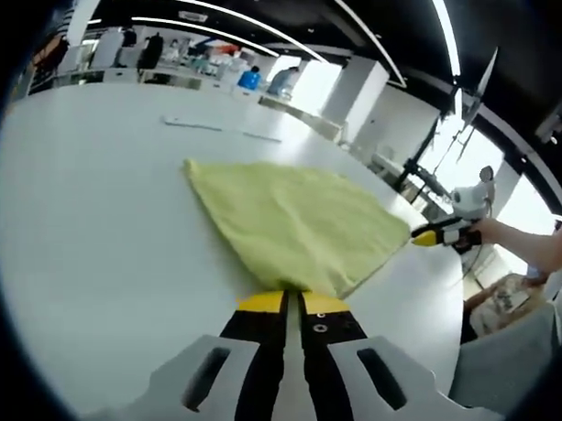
whats closer to the camera the point at column 292, row 349 or the point at column 254, row 334 Answer: The point at column 254, row 334.
Is the point at column 281, row 192 nearer to the point the photo was taken from than the point at column 260, row 271? Answer: No.
How far is the point at column 246, row 232 away from the point at column 281, row 192? Roughly is fine. Answer: 97 mm.
From the camera's viewpoint, is the point at column 300, row 94 closer in than the point at column 328, row 122? Answer: No.
What's the spatial distance between the point at column 292, row 349 and the point at column 300, row 94? Roughly is fine. Answer: 5804 mm.
Guess how far the point at column 246, row 232 is from the lens. Roughly is fine. Answer: 164 mm.
I need the actual distance from the point at column 254, row 334 to the point at column 328, row 122, not the on-screen one. Roughly is fine. Answer: 3385 mm.
